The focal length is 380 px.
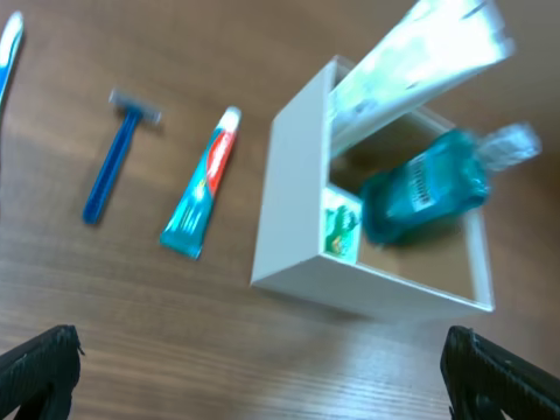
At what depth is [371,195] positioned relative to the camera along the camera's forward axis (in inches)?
16.77

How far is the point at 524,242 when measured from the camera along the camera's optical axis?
2.025 ft

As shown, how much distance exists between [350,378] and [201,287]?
0.165m

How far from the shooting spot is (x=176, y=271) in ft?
0.981

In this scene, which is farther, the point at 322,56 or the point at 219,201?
the point at 322,56

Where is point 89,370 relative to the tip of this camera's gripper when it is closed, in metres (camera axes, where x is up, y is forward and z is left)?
(-0.072, 0.148, 0.121)

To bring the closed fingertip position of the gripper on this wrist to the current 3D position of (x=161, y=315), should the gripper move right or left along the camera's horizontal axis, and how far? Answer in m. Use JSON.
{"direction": "left", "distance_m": 0.084}

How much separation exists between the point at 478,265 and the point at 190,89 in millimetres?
320

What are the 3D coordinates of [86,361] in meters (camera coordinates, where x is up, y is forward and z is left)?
(-0.101, 0.245, 0.129)

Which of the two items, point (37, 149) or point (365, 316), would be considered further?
point (365, 316)

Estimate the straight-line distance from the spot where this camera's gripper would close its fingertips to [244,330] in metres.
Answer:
0.228

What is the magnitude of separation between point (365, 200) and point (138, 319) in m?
0.271

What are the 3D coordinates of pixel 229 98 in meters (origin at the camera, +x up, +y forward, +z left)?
(0.117, 0.394, 0.053)

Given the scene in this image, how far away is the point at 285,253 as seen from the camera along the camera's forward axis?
0.965 ft

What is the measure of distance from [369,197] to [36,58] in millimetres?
342

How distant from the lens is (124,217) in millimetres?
292

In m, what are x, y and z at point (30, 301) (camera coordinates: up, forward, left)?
(-0.060, 0.239, 0.163)

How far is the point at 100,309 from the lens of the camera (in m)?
0.260

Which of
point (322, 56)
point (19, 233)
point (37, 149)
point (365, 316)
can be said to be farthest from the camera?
point (322, 56)

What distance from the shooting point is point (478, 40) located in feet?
0.828

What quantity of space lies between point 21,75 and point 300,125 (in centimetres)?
23.0

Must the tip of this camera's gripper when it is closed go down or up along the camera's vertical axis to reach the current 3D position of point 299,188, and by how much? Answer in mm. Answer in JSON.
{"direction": "up", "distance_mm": 51}

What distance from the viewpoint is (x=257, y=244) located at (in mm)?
346

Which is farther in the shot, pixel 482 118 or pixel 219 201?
pixel 482 118

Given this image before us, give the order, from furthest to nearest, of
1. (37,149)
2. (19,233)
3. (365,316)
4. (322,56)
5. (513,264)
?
(513,264) > (322,56) > (365,316) > (37,149) > (19,233)

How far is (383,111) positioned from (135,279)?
23.3 centimetres

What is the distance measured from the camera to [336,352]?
353 mm
